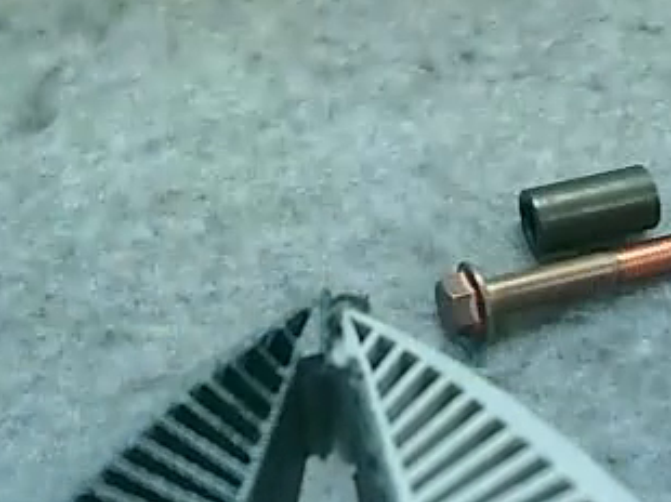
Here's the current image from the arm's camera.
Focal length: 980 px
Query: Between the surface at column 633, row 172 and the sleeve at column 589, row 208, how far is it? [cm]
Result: 1.8 cm.
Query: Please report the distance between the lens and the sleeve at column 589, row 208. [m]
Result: 0.253 m.
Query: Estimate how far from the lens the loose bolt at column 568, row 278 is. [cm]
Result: 24.9 cm.
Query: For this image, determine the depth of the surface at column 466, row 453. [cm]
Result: 10.2 cm.
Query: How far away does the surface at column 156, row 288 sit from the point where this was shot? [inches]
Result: 10.4 in.
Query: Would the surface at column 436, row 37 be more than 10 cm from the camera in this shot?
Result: Yes.
